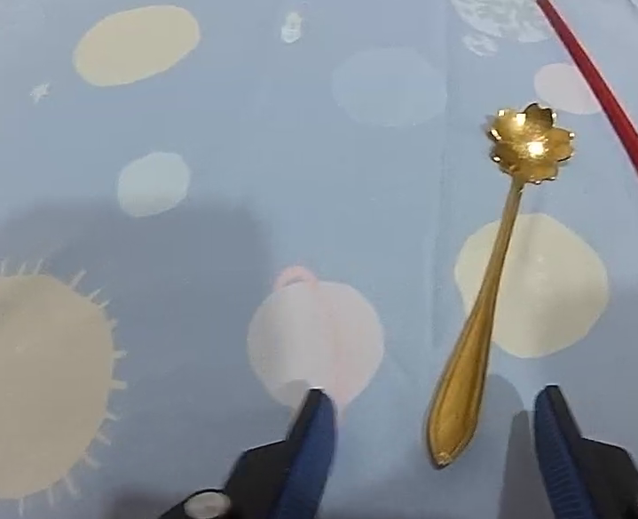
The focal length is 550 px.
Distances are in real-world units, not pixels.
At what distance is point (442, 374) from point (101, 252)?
0.330 feet

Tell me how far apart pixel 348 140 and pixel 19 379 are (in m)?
0.122

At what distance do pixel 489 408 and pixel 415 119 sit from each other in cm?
9.9

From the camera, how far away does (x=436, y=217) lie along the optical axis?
0.157m

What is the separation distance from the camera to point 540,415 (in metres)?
0.110

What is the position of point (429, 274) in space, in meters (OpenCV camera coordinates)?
(0.030, 0.004, 0.147)

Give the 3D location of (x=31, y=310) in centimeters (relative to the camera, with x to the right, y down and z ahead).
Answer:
(-8.4, 1.4, 14.1)

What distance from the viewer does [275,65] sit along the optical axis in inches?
7.56

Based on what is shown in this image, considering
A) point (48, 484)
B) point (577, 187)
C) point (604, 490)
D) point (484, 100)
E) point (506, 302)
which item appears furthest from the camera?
point (484, 100)

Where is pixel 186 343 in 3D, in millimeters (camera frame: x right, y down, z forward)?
(-35, 21, 137)

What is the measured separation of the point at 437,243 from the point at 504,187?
32 millimetres

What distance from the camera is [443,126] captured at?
176 millimetres

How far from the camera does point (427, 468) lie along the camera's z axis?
12.0 centimetres

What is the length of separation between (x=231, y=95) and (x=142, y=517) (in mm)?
136

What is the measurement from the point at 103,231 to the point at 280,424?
0.078 meters

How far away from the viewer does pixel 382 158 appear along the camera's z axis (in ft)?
0.553

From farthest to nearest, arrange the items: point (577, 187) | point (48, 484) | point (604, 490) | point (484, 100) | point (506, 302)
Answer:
point (484, 100)
point (577, 187)
point (506, 302)
point (48, 484)
point (604, 490)

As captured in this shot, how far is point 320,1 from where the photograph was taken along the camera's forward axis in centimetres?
21.5

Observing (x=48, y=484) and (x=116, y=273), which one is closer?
(x=48, y=484)

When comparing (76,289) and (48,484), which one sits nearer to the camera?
(48,484)

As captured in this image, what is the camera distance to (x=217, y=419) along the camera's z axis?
127mm

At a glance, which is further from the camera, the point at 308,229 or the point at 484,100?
the point at 484,100

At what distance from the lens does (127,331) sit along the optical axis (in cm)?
13.8
